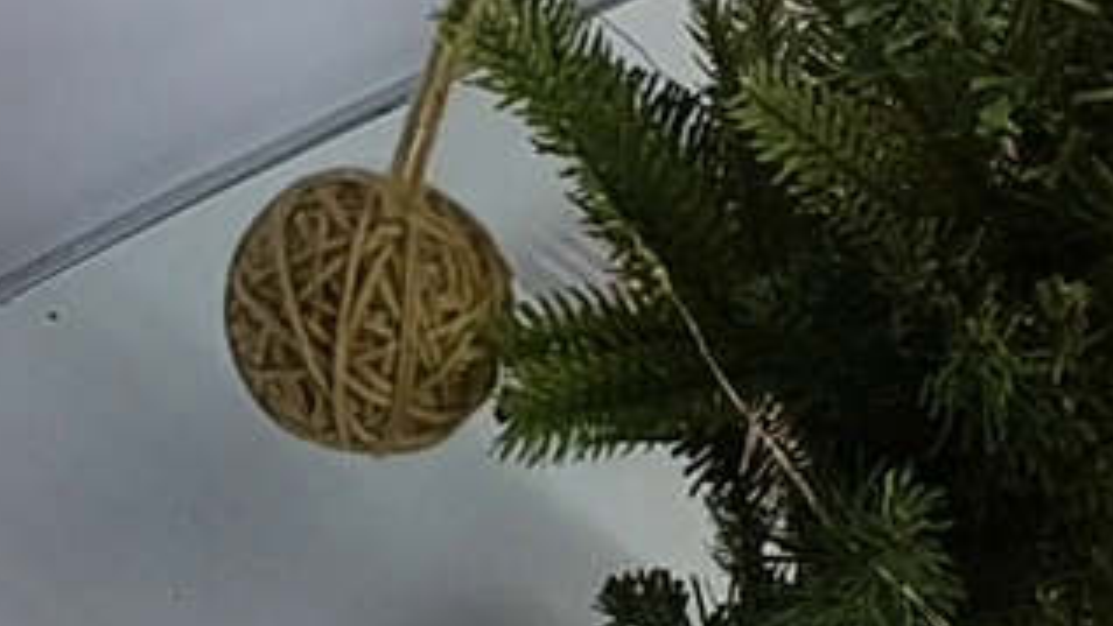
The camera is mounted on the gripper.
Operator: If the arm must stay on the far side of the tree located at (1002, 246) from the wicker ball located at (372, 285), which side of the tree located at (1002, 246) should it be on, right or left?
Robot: right
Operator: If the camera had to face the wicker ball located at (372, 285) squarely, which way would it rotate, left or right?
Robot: left
